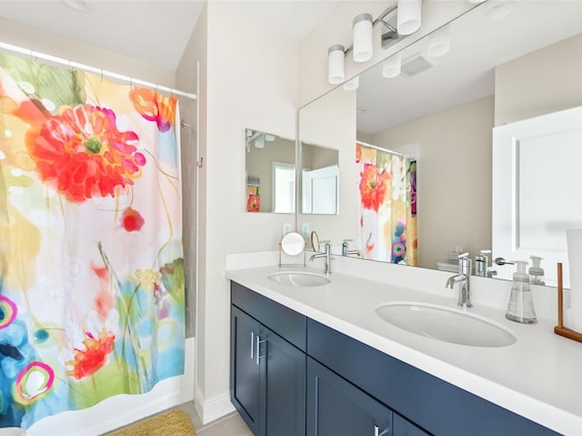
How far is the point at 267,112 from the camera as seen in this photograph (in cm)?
178

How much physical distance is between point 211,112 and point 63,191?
876 mm

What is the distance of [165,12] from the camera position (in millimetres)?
1701

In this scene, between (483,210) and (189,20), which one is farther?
(189,20)

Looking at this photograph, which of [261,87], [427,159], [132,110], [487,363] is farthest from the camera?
[261,87]

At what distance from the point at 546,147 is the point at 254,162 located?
4.65 feet

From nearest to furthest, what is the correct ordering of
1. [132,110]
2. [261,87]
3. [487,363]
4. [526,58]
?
[487,363]
[526,58]
[132,110]
[261,87]

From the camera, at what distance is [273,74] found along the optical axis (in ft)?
5.89

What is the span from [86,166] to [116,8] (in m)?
1.19

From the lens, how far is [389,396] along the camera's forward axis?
0.68 metres

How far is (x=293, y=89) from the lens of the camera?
1919mm

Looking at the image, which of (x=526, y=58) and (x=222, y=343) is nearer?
(x=526, y=58)

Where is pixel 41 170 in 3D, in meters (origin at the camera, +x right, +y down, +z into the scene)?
(-1.19, -0.23, 1.21)

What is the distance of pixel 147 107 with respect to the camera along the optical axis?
148 centimetres

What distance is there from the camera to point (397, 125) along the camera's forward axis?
129 cm

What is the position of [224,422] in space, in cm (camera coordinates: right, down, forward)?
(-39, 121, 149)

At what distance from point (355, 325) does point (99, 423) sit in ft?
5.29

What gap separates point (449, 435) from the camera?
1.86 feet

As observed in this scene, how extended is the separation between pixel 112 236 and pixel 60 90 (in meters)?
0.77

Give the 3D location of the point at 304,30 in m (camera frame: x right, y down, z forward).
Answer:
(0.10, -1.36, 1.81)

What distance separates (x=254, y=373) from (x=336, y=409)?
60 centimetres

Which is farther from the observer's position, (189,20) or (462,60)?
(189,20)

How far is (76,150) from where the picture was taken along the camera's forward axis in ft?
4.25
